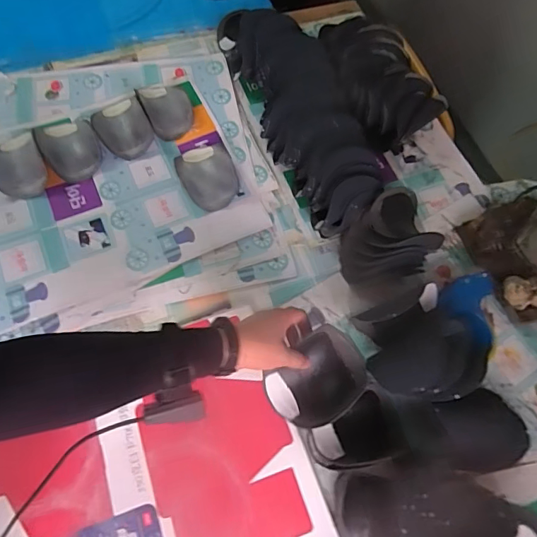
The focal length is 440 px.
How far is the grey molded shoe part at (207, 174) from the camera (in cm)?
82.5
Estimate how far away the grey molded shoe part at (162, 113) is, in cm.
88.9
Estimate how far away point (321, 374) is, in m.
0.571
